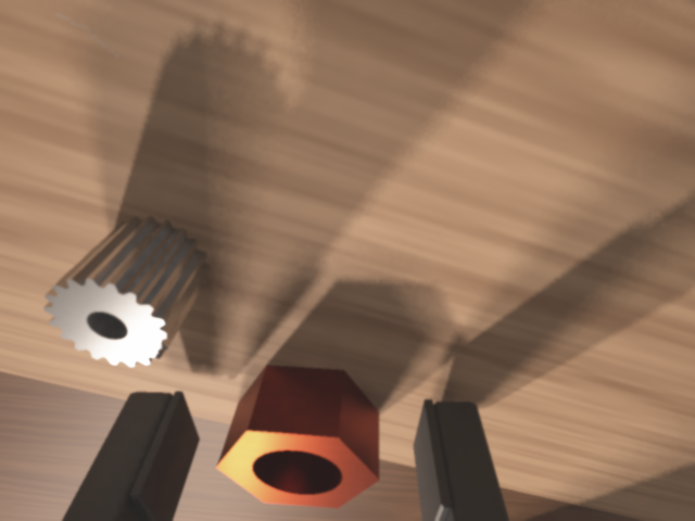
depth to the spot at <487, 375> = 11 centimeters.
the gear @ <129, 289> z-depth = 7 centimeters.
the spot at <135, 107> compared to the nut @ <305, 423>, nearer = The spot at <135, 107>.
